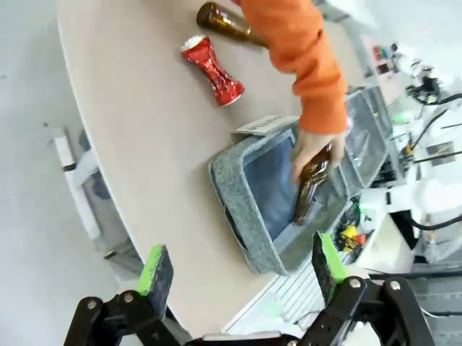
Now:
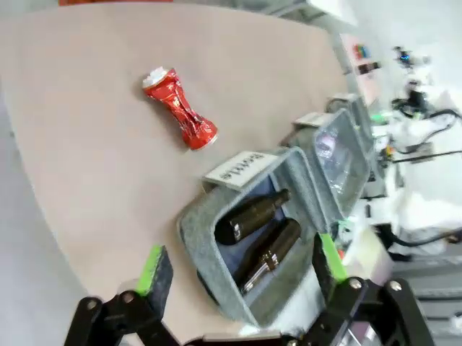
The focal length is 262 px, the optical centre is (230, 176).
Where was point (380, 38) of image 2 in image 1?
[398, 40]
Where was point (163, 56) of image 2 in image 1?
[198, 31]
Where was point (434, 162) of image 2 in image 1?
[455, 163]
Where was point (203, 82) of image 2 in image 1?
[232, 55]
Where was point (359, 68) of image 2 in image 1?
[380, 67]
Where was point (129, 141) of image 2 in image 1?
[169, 92]
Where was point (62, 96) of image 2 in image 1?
[115, 51]
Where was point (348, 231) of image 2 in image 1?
[370, 219]
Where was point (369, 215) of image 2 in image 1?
[389, 202]
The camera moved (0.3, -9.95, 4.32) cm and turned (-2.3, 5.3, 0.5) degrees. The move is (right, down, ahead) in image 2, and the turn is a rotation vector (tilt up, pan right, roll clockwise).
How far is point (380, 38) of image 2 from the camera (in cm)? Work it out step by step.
Match in image 1: (398, 40)
Lens distortion: too large to triangulate
Estimated depth ~ 233.1 cm
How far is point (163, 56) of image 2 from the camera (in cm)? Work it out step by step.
Match in image 1: (198, 31)
Lens distortion: too large to triangulate
Estimated depth ~ 37.9 cm
